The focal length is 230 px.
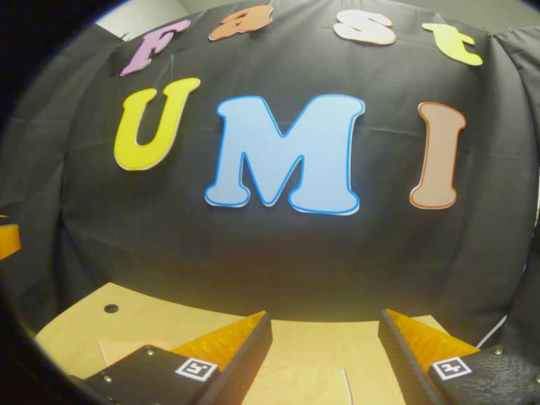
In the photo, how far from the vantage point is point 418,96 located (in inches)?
16.69

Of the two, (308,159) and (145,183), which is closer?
(308,159)

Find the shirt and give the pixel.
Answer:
(297, 397)

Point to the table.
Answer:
(87,324)

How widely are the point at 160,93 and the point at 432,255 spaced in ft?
3.10

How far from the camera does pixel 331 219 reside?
48.4 cm

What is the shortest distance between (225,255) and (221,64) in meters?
0.60

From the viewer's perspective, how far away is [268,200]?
0.50 meters

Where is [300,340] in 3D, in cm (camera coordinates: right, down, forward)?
(5.3, 39.0, 45.9)

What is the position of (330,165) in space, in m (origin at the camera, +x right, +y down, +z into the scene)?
(0.128, -0.092, 0.467)

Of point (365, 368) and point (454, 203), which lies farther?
point (454, 203)

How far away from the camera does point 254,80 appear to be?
0.51 meters

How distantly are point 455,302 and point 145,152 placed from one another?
1.01 m

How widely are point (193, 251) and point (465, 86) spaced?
3.136 feet

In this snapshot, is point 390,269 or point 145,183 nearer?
point 390,269

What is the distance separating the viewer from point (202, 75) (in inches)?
21.12

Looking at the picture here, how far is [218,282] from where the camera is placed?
55.6 centimetres

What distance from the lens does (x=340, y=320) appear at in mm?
523

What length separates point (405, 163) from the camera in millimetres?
441
